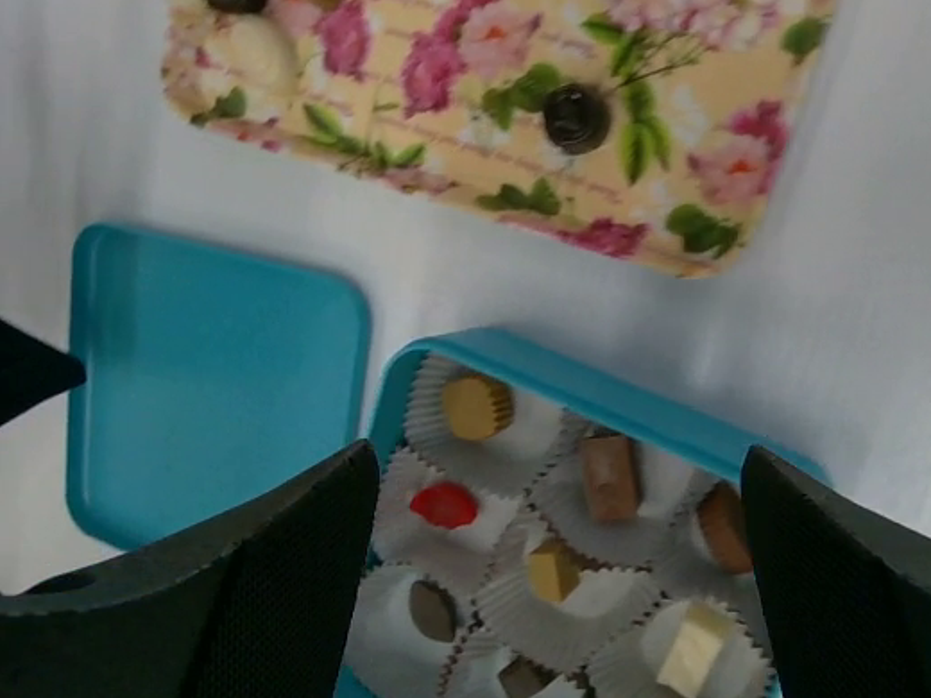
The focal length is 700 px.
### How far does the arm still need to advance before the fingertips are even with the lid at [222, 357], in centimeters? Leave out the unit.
16.4

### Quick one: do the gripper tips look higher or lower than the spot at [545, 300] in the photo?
lower

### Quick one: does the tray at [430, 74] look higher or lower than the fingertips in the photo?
higher

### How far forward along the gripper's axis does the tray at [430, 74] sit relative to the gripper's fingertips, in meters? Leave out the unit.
0.218

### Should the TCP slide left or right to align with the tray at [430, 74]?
left

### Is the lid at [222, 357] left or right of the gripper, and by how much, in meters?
0.183 left

